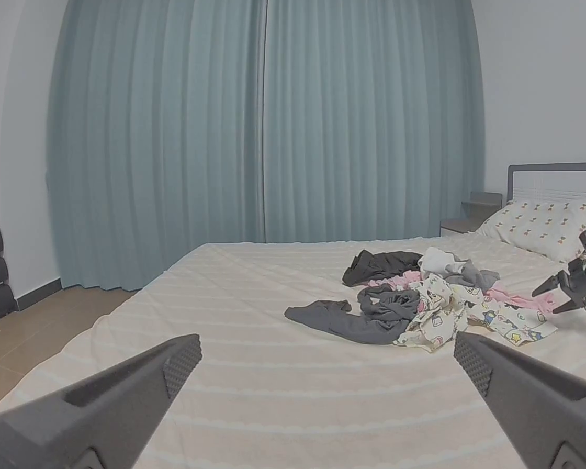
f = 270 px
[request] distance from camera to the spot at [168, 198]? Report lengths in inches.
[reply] That's 68.3 inches.
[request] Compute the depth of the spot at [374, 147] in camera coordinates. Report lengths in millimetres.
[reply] 1700 millimetres.
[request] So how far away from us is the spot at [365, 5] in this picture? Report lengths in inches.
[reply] It's roughly 58.3 inches from the lens.
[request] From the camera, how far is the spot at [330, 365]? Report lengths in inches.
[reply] The spot at [330, 365] sits about 19.8 inches away.
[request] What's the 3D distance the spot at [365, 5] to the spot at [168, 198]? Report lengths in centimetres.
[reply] About 193.6 centimetres apart.
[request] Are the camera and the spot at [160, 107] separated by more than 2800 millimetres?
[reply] No.
